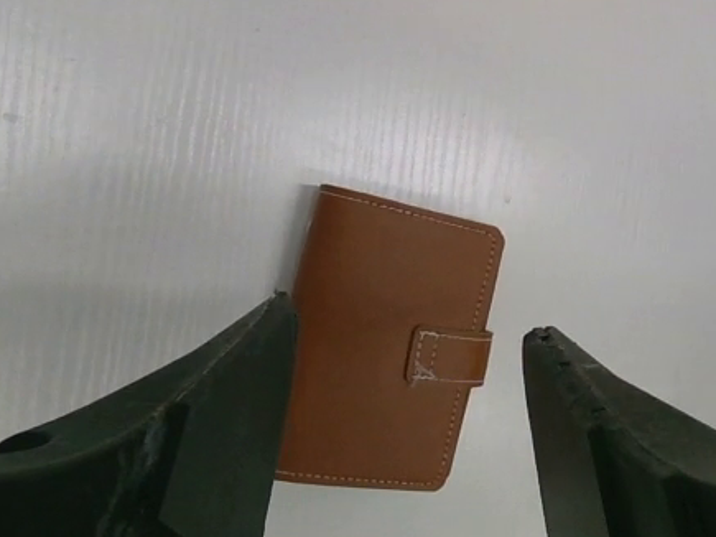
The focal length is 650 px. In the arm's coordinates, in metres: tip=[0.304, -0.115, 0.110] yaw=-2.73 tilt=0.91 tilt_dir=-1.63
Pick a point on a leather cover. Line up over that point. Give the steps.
Leather cover: pixel (394, 285)
Where the gripper would land: (297, 295)
Offset right in the image: about 0.034 m
Offset up in the image: about 0.001 m
Image right, in the arm's axes = (cos(yaw), sin(yaw)) = (cos(-2.73), sin(-2.73)) = (-0.916, -0.400)
Image up, in the arm's axes = (-sin(yaw), cos(yaw)) = (0.400, -0.916)
Move = offset right * image right + offset up * image up = 0.034 * (-0.916, -0.400) + 0.001 * (0.400, -0.916) = (-0.031, -0.015) m
Goal = tip + move = (0.304, -0.115) + (-0.031, -0.015) = (0.273, -0.130) m
Distance to move = sqrt((-0.031)^2 + (-0.015)^2) = 0.034 m
Lined up already (within 0.02 m)? 0.034 >= 0.02, so no
